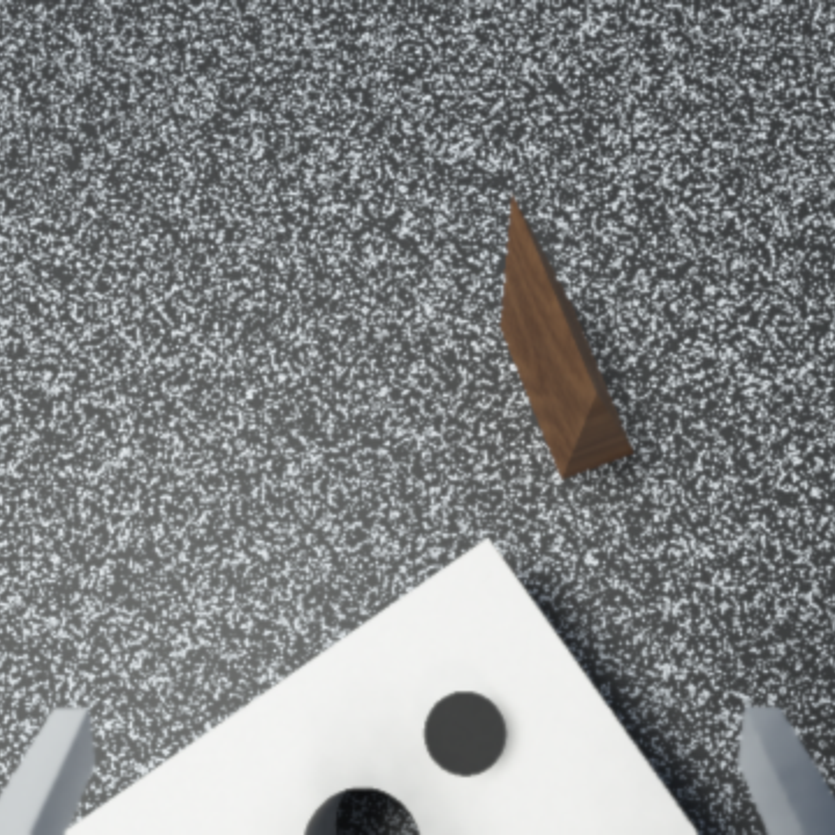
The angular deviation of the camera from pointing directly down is 15°.
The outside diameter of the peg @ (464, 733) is 2 cm.
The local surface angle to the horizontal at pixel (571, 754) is 0°.
